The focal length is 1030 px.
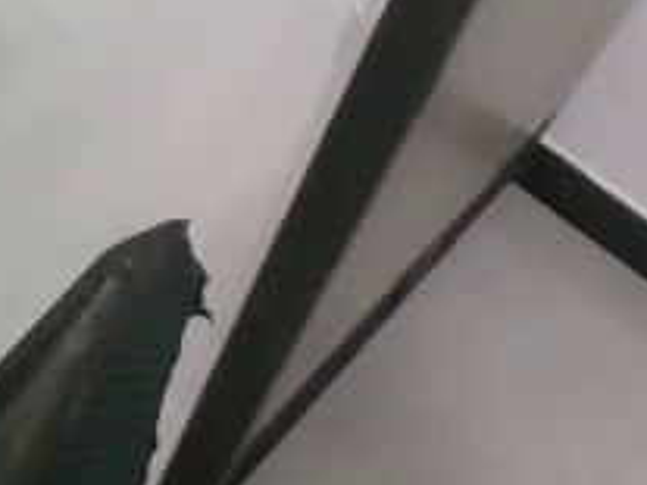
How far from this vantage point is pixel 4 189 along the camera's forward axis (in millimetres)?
313

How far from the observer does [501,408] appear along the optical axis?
1341 millimetres

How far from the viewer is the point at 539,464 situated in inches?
50.08

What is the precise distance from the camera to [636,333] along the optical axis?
159.3 cm

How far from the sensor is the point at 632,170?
5.330 feet

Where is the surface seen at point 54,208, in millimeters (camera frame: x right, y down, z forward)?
(-83, -10, 343)

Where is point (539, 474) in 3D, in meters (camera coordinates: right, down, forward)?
(0.273, 0.295, 1.263)

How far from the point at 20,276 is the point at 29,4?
0.096 m

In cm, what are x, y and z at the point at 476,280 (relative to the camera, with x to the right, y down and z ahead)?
(23.5, 5.7, 154.5)

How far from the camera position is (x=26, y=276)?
0.347 meters

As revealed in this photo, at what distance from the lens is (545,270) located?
64.16 inches

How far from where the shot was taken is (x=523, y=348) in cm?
146.3

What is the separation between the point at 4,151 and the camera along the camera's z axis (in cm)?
30.5
